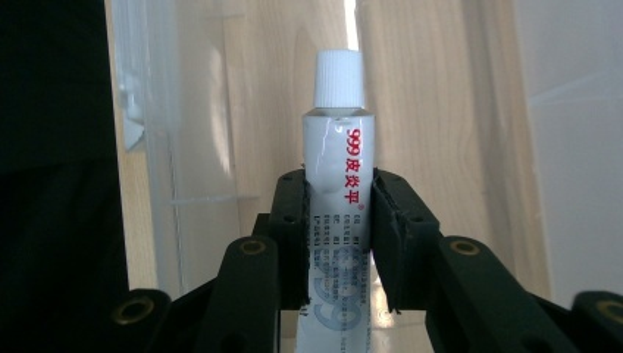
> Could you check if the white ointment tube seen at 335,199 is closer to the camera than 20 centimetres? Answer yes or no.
Yes
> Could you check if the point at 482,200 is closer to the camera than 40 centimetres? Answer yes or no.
Yes
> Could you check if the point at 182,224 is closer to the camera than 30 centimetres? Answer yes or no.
Yes
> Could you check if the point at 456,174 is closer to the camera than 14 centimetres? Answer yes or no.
No
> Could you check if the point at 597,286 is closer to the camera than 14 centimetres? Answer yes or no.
No
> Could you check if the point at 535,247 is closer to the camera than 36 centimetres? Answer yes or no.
Yes
